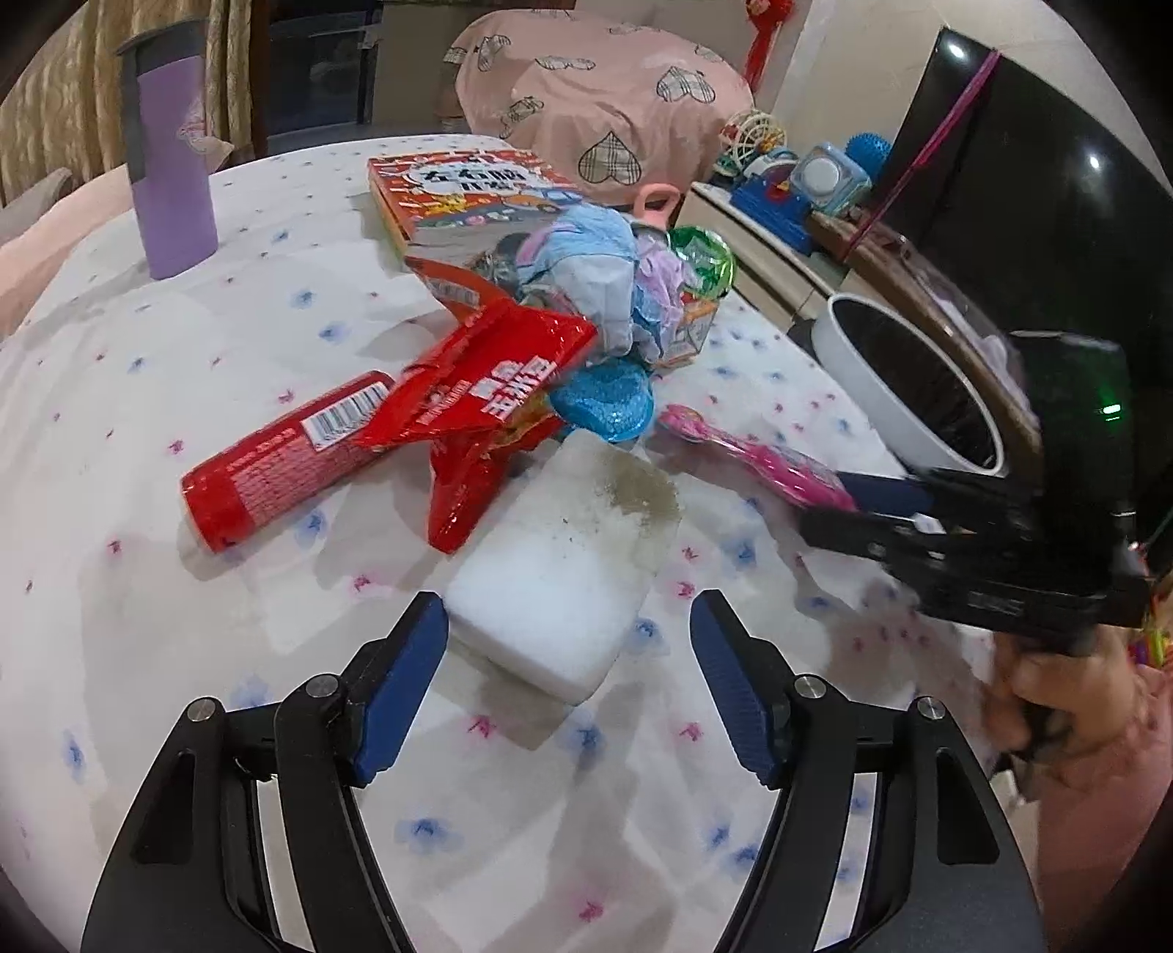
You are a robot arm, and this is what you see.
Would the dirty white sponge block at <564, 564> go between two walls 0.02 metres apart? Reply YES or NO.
NO

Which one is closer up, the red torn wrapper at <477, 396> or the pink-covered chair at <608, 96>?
The red torn wrapper

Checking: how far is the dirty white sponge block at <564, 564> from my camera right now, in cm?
About 12.6 centimetres

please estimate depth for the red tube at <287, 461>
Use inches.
About 5.1 inches

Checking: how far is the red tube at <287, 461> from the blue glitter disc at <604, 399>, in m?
About 0.125 metres

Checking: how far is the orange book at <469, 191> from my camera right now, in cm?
About 26.9 centimetres

